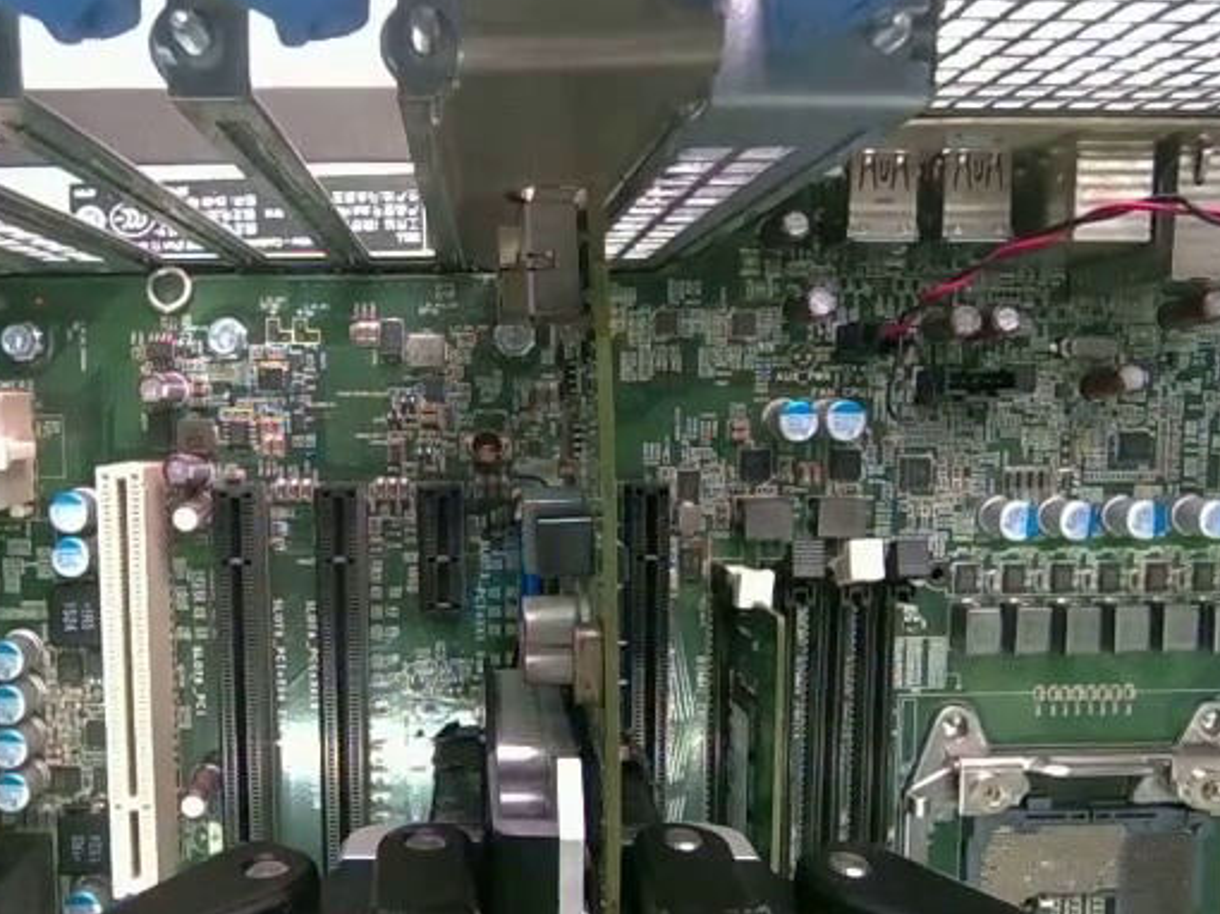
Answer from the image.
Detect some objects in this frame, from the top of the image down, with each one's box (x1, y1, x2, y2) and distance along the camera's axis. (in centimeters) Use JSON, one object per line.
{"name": "blue capacitor", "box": [763, 400, 821, 443], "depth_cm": 18.4}
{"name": "white PCI slot", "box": [96, 462, 179, 897], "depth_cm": 17.9}
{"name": "black PCIe slot", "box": [416, 483, 466, 615], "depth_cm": 18.5}
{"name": "black PCIe slot", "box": [620, 483, 670, 790], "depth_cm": 18.5}
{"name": "black PCIe slot", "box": [313, 486, 368, 869], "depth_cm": 18.6}
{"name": "black PCIe slot", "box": [211, 486, 275, 840], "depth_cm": 18.9}
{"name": "blue capacitor", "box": [48, 488, 98, 536], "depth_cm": 18.5}
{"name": "blue capacitor", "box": [50, 536, 96, 579], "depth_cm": 18.5}

